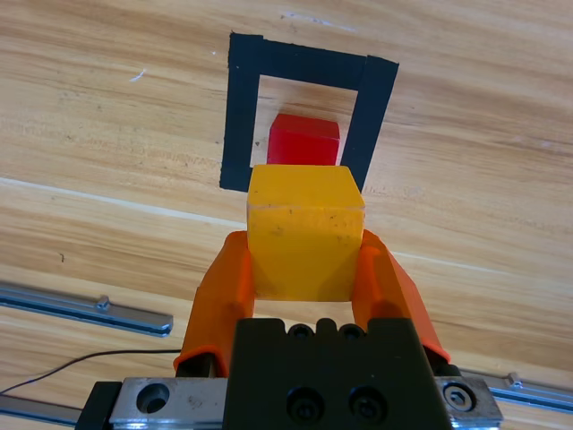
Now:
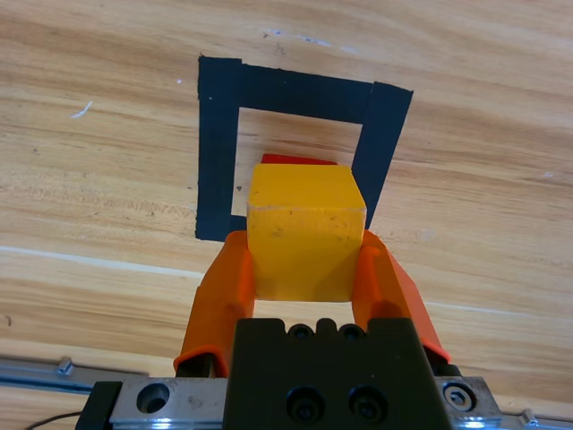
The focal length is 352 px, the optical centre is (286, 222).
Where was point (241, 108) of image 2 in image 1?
[261, 76]
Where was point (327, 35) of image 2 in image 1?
[330, 17]
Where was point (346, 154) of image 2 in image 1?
[344, 116]
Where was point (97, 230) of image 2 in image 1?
[140, 178]
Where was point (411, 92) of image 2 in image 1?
[397, 64]
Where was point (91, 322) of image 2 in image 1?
[128, 263]
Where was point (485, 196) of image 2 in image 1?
[463, 157]
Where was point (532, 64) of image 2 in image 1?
[496, 42]
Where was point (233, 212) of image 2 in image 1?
[251, 165]
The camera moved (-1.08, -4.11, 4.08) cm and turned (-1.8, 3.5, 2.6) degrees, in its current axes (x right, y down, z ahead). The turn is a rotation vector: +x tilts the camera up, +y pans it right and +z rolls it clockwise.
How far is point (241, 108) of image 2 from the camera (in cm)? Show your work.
In image 1: (261, 76)
Lens distortion: small
With the camera's turn undone = (261, 76) rotated by (1.8, -3.5, -2.6) degrees = (232, 64)
Shift in y = 64 - 108 = -44 px
Pixels from centre = 64 - 222 = -158 px
Depth = (focal length * move down - pixels from centre * move ahead) / shift = (352 * (-4.11) - (-158) * 4.08) / (-44) = (-1446.72 - (-644.64)) / (-44) = -802.08 / (-44) = 18.2 cm
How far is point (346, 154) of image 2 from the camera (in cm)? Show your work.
In image 1: (344, 116)
Lens distortion: small
With the camera's turn undone = (344, 116) rotated by (1.8, -3.5, -2.6) degrees = (317, 103)
Shift in y = 103 - 154 = -51 px
Pixels from centre = 103 - 222 = -119 px
Depth = (focal length * move down - pixels from centre * move ahead) / shift = (352 * (-4.11) - (-119) * 4.08) / (-51) = (-1446.72 - (-485.52)) / (-51) = -961.2 / (-51) = 18.8 cm
